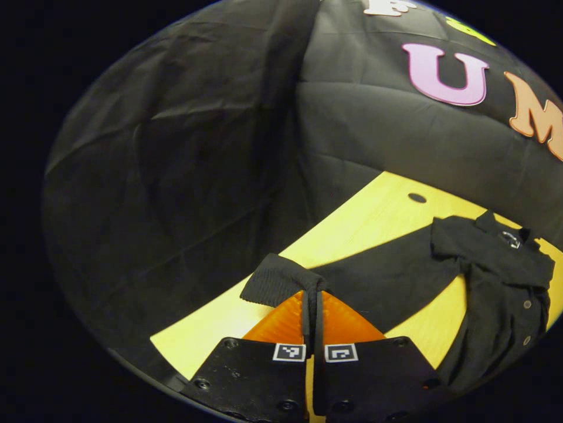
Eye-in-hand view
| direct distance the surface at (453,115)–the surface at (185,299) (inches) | 40.0 |
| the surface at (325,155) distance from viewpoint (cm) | 64.5 |
